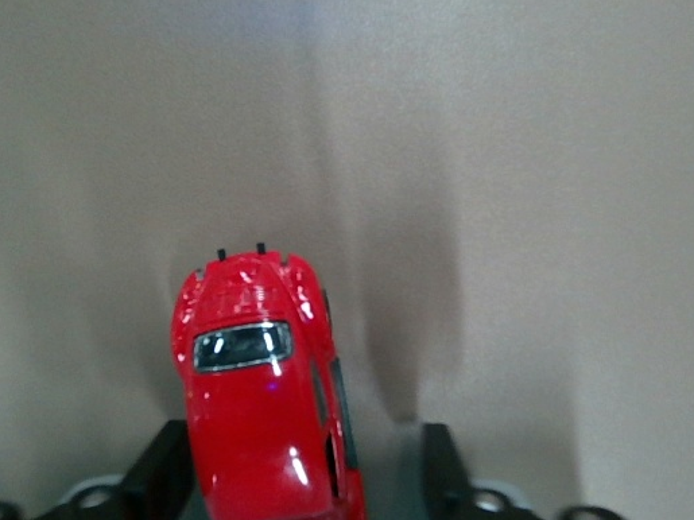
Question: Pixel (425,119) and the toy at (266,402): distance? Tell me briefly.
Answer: About 86 mm.

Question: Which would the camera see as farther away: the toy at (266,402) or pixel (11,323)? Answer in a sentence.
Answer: The more distant is pixel (11,323).

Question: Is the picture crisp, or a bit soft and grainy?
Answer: A bit soft and grainy

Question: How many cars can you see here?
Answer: Just one

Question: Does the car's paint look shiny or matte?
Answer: Shiny, with bright reflections

